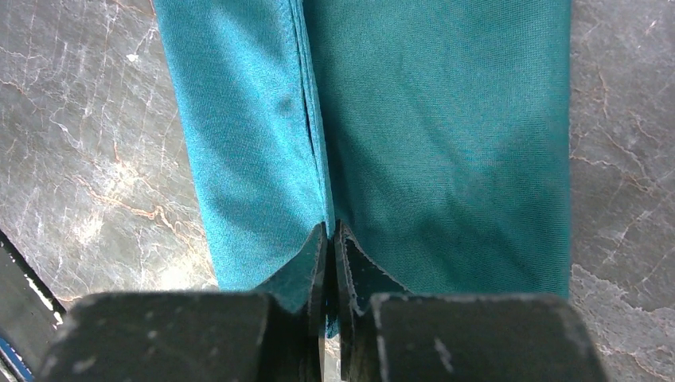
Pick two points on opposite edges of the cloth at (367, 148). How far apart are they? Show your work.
Physical span: about 15.3 cm
Edge pixels: (188, 148), (567, 148)
Span in pixels = 567 - 188 = 379 px
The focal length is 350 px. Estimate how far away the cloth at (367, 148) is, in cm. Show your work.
Distance = focal length * physical span / span in pixels = 350 * 15.3 / 379 = 14.1 cm
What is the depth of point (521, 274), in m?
0.13
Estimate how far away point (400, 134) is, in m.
0.14
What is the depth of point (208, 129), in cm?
15.2
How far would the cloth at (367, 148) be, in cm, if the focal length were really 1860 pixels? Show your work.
Distance = focal length * physical span / span in pixels = 1860 * 15.3 / 379 = 75.1 cm
